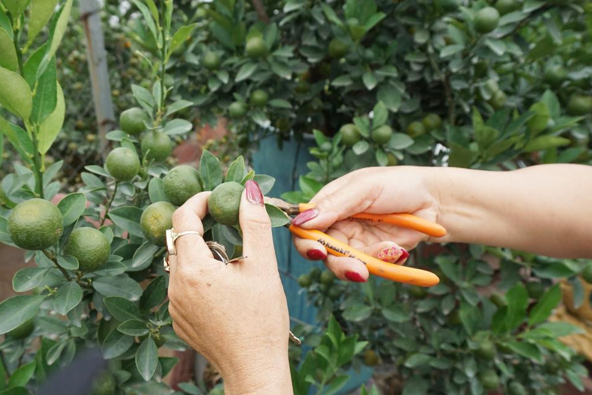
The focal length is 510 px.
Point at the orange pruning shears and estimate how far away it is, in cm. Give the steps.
Pixel: (361, 256)
Endpoints: (266, 202), (438, 278)
Span in pixels = sqrt((438 - 266)^2 + (278 - 202)^2) = 188 px
Physical span: about 16.8 cm
Distance from the camera = focal length * physical span / span in pixels = 510 * 16.8 / 188 = 45.6 cm
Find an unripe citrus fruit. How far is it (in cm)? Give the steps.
Pixel: (35, 224)
Endpoints: (9, 228), (62, 220)
Span in pixels = sqrt((62 - 9)^2 + (228 - 220)^2) = 54 px
Physical span: about 3.6 cm
Distance from the camera = focal length * physical span / span in pixels = 510 * 3.6 / 54 = 34.0 cm
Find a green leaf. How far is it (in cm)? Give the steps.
Pixel: (52, 124)
Endpoints: (41, 154), (62, 87)
Span in pixels = sqrt((62 - 41)^2 + (154 - 87)^2) = 70 px
Physical span: about 5.6 cm
Distance from the camera = focal length * physical span / span in pixels = 510 * 5.6 / 70 = 40.8 cm
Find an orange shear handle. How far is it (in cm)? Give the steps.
Pixel: (368, 260)
Endpoints: (289, 228), (434, 284)
Span in pixels = sqrt((434 - 289)^2 + (284 - 228)^2) = 155 px
Physical span: about 13.6 cm
Distance from the camera = focal length * physical span / span in pixels = 510 * 13.6 / 155 = 44.7 cm
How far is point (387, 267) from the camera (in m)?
0.446
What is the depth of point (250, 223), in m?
0.357
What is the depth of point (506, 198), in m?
0.532
